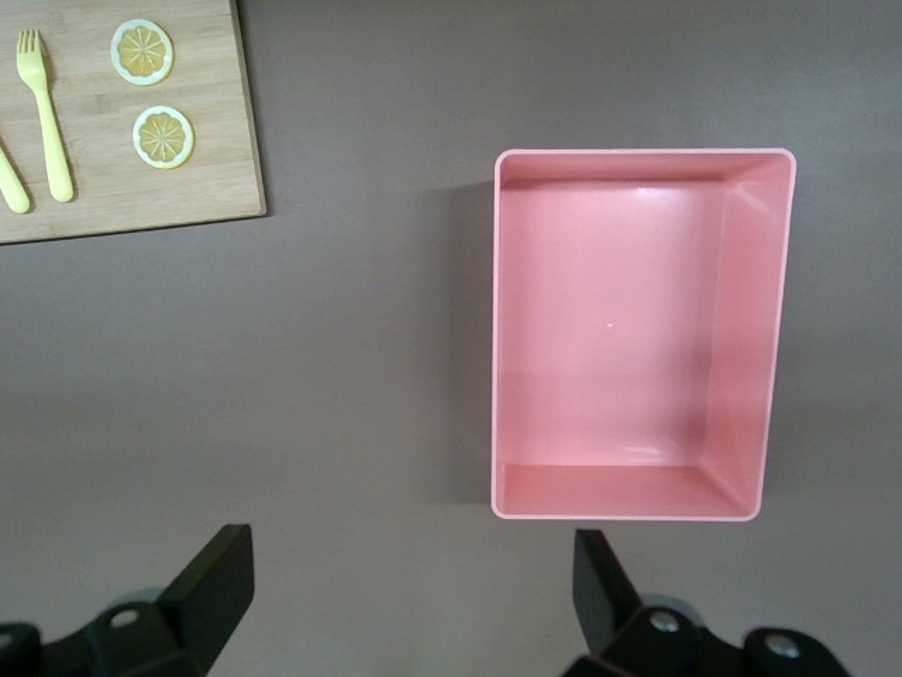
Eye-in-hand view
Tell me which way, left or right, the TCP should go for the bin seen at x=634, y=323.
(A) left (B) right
B
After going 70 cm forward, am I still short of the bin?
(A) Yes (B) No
B
